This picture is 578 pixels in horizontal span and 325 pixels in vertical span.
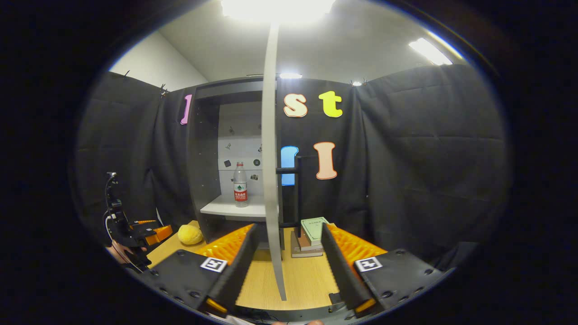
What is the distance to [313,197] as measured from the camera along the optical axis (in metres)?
0.889

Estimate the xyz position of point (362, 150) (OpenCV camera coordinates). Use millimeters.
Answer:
(492, -116, 891)

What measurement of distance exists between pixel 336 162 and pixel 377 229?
2.060ft

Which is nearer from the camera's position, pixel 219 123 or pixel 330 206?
pixel 219 123

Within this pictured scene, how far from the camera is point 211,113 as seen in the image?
0.566 meters

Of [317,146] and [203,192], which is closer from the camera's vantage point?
[203,192]

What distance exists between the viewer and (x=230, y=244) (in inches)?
3.77

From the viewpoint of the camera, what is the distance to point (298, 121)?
2.788 feet

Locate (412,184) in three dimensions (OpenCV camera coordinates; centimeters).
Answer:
(73.3, 12.7, 62.3)

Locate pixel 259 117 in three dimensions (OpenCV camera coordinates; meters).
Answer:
(-0.153, -0.278, 0.683)

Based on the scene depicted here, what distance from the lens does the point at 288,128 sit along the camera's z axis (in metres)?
0.844

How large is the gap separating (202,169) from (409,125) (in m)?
1.140

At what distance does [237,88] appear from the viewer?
0.445 m

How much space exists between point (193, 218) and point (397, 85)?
67.33 inches

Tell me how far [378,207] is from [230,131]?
3.447ft

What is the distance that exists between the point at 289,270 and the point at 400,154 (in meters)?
0.912

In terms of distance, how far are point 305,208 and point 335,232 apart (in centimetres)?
80.7

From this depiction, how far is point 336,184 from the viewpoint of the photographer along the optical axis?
0.904 m

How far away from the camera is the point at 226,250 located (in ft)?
0.281

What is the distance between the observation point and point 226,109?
0.659 metres

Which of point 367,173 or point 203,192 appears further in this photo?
point 367,173
